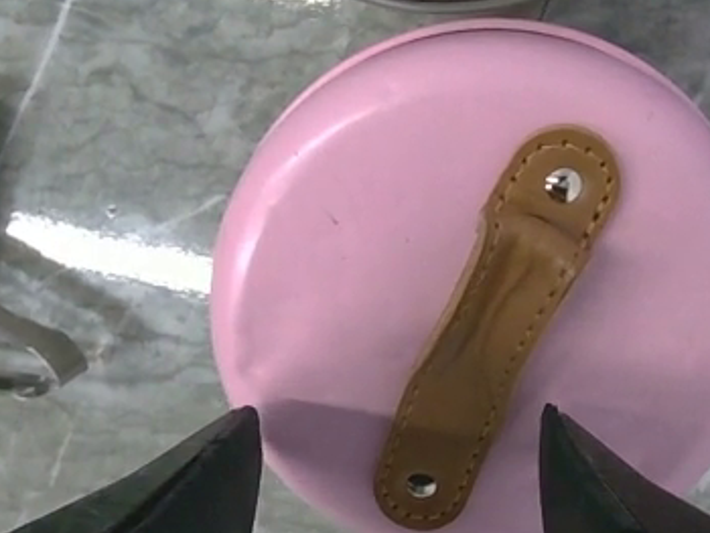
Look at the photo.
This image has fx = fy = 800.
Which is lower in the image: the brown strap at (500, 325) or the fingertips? The fingertips
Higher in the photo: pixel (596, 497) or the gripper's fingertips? The gripper's fingertips
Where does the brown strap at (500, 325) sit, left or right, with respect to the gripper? Right!
